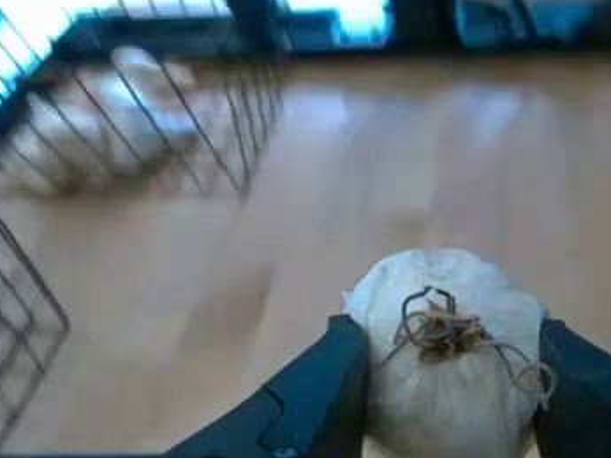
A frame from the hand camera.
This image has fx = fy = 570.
Judging by eye, the spot at pixel (48, 347) is 37.9 cm from the camera.
How much farther the spot at pixel (212, 360) is than the spot at pixel (588, 397) from the camera: 27.3 cm.
Between the spot at pixel (442, 2) and the spot at pixel (569, 136), the object deeper in the scene is the spot at pixel (442, 2).
The vector from the spot at pixel (342, 161) to the spot at pixel (569, 136) has a length of 17.2 cm.
From the lens, the spot at pixel (426, 305) is about 10.1 cm away.
